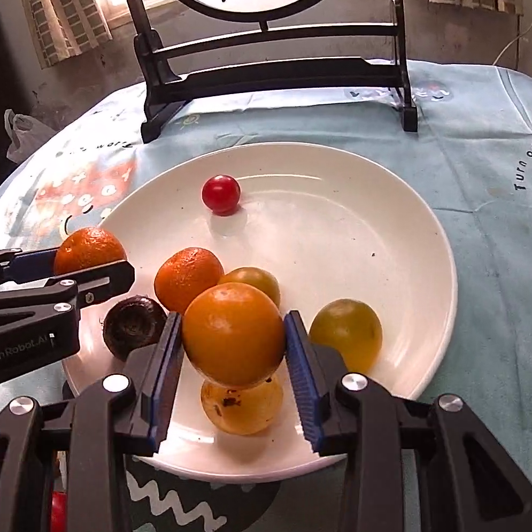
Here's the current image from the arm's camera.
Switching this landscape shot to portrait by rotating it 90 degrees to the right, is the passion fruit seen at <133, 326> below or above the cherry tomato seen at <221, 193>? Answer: Above.
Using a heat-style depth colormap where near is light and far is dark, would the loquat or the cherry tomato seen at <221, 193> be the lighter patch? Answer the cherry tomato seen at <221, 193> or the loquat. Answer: The loquat.
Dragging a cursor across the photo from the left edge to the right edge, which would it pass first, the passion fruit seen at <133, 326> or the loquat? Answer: The passion fruit.
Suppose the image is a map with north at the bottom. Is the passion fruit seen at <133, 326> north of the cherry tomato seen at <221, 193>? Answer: Yes.
